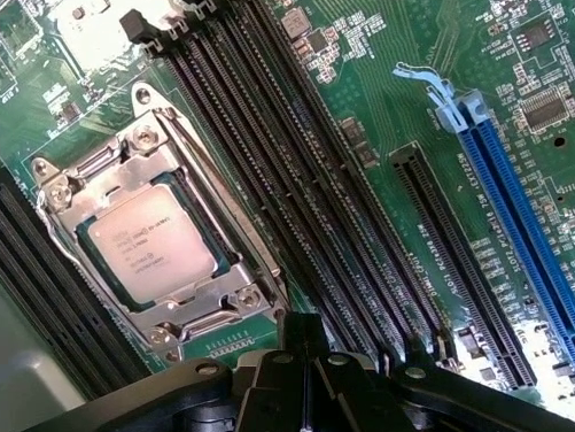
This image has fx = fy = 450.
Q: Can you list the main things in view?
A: A green motherboard, a processor in a metal frame, black slots, a blue slot and a black gripper.
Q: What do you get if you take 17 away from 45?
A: Taking 17 away from 45 leaves 28.
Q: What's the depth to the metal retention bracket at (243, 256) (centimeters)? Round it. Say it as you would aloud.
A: Seventeen centimetres.
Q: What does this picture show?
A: It shows a close view of a green circuit board with a processor in a metal frame, rows of long slots, and a black gripper at the bottom edge.
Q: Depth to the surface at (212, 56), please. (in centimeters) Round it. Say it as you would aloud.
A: Fourteen centimetres.
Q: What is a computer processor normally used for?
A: Running a computer's instructions
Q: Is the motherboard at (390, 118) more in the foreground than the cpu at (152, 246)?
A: Yes.
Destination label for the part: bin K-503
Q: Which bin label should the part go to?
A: Bin K-503
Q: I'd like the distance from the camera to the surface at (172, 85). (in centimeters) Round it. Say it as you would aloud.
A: Fifteen centimetres.
